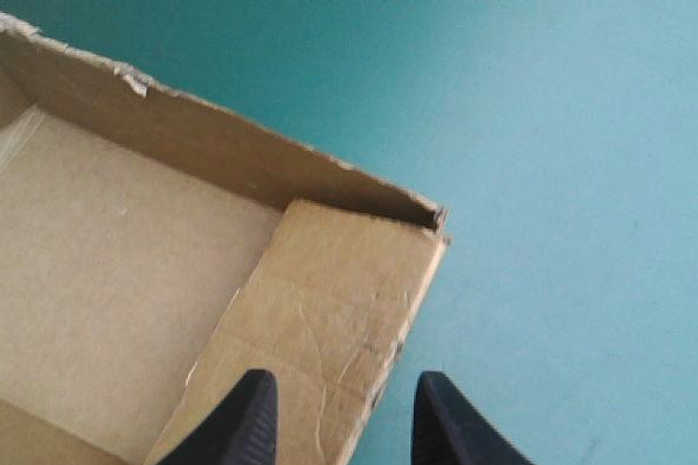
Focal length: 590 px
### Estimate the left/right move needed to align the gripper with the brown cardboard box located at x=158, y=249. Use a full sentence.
The lateral move that lines the hand up with the brown cardboard box is 11.1 centimeters to the left.

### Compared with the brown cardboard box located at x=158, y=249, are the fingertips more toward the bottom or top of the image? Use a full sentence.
The fingertips are nearer the bottom of the image than the brown cardboard box located at x=158, y=249.

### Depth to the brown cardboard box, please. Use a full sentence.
The brown cardboard box is at a depth of 35.8 centimeters.

